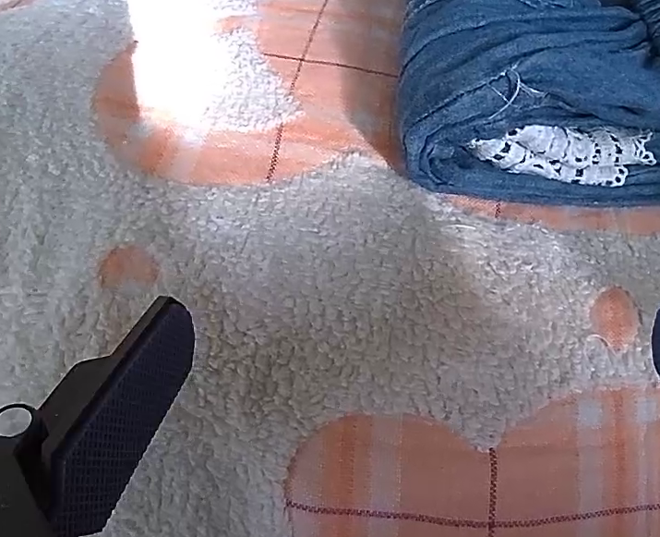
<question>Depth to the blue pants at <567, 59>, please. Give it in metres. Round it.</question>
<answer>Looks like 0.15 metres.</answer>
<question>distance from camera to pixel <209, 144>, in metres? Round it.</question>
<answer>Pixel <209, 144> sits about 0.19 metres away.</answer>
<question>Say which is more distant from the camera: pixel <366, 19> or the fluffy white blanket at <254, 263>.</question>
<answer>That's pixel <366, 19>.</answer>
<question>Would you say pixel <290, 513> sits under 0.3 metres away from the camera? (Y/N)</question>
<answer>Y.</answer>
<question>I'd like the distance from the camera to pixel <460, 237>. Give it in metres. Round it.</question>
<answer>Somewhere near 0.18 metres.</answer>
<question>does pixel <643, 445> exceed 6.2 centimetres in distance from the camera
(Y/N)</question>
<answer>Y.</answer>
